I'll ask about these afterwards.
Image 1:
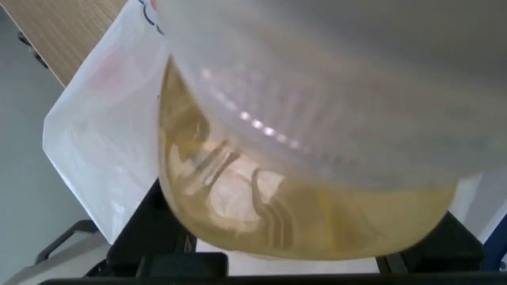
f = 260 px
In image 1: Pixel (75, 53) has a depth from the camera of 0.25 m.
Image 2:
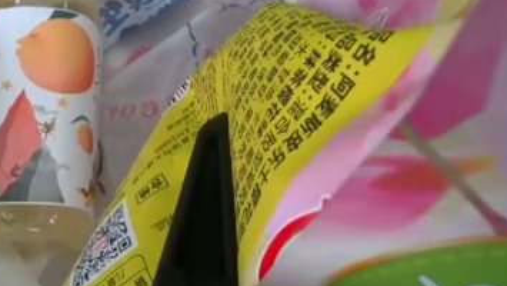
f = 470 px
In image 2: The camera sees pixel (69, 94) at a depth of 0.23 m.
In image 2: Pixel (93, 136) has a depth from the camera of 0.24 m.
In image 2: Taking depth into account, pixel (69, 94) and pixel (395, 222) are 0.21 m apart.
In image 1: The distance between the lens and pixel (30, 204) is 0.95 m.
